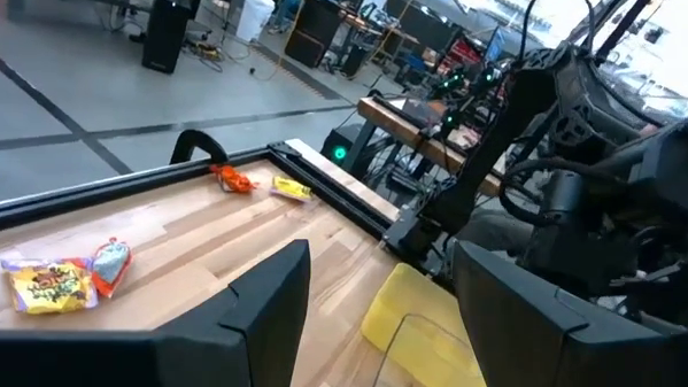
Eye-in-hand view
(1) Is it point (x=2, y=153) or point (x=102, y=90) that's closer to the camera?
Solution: point (x=2, y=153)
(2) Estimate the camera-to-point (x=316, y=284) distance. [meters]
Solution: approx. 0.56 m
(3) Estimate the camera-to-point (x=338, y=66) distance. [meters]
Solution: approx. 5.90 m
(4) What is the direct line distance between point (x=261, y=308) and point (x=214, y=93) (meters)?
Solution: approx. 3.61 m
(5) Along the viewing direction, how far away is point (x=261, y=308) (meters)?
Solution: approx. 0.07 m
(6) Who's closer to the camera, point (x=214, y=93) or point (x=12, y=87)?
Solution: point (x=12, y=87)
